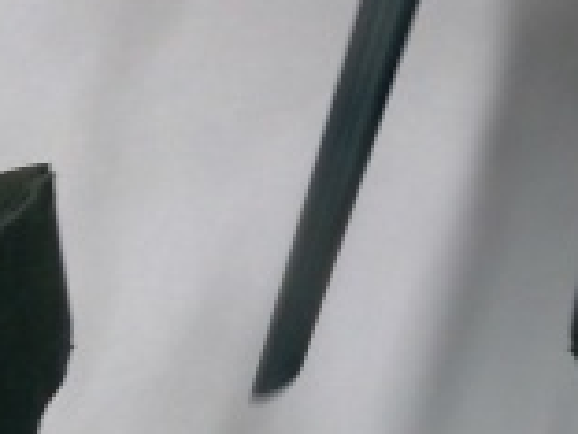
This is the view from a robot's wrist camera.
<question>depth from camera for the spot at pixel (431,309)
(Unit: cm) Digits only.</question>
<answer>19.3</answer>
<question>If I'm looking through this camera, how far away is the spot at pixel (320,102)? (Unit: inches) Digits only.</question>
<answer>8.9</answer>
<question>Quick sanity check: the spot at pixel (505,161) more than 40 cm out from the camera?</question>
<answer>no</answer>
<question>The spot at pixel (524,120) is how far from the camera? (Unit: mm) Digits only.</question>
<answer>231</answer>
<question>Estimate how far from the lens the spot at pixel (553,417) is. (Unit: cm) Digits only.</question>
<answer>17.9</answer>
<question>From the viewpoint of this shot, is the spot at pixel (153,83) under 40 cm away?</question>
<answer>yes</answer>
